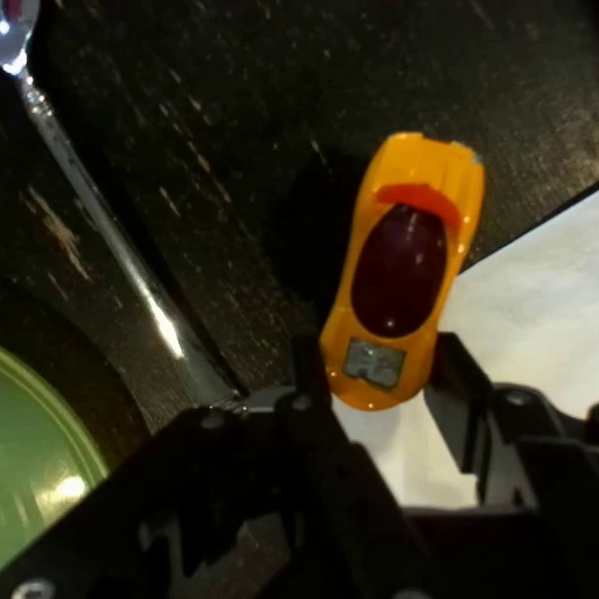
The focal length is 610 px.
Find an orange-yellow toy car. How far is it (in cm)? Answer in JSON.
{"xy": [423, 184], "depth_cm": 14.8}
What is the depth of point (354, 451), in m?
0.102
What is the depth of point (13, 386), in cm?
20.1
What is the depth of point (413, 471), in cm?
20.4
